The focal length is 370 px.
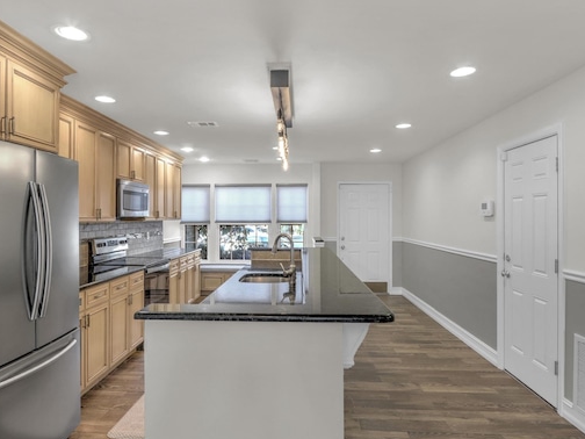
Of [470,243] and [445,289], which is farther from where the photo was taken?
[445,289]

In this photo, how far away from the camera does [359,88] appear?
290 centimetres

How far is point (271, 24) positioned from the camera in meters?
1.89

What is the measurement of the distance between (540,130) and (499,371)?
2.21 meters

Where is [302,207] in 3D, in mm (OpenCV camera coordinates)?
(178, -236, 6971)

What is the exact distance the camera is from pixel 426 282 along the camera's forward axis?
18.6 feet

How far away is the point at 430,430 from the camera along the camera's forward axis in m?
2.59

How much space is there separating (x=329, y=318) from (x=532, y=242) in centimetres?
232

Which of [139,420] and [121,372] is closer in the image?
[139,420]

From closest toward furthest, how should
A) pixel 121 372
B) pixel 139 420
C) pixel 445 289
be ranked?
pixel 139 420 → pixel 121 372 → pixel 445 289

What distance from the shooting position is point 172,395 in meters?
1.82

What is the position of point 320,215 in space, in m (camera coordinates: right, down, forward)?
(0.52, -0.08, 6.93)

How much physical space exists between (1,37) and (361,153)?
490 centimetres

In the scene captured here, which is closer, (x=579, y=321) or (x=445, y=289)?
(x=579, y=321)

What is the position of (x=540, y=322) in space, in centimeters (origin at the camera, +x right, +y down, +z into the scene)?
(199, 82, 305)

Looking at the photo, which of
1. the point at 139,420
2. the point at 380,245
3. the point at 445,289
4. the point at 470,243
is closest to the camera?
the point at 139,420

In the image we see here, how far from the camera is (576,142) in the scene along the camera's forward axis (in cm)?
265

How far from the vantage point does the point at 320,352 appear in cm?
183

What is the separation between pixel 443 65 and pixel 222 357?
7.43ft

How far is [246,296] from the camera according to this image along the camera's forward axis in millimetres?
2095

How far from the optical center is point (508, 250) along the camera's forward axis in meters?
3.47

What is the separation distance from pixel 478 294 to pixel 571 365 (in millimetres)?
1355

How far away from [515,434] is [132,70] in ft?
11.7
